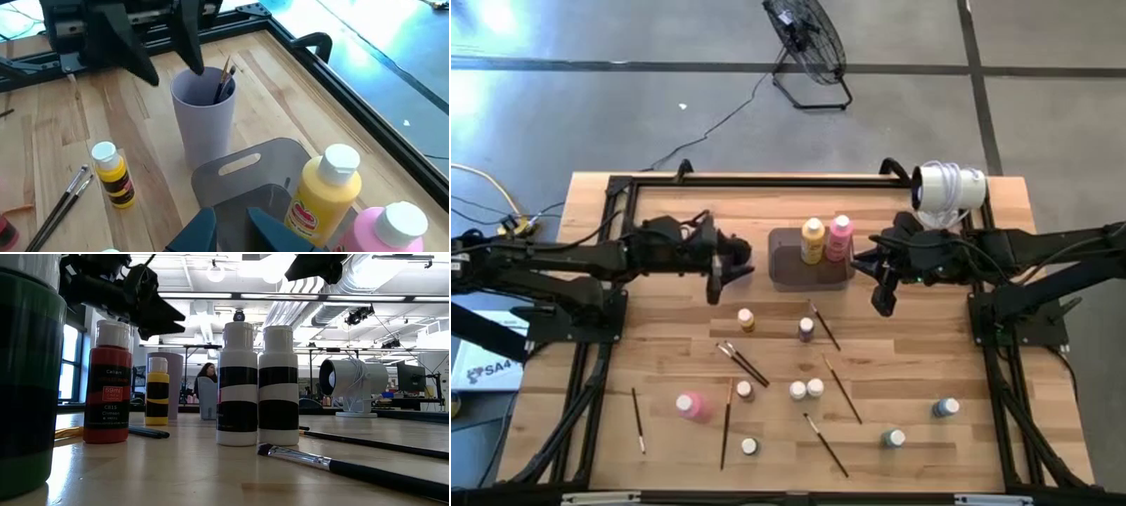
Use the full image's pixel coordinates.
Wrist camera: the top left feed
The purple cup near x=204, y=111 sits 9.7 inches from the gripper's fingertips.
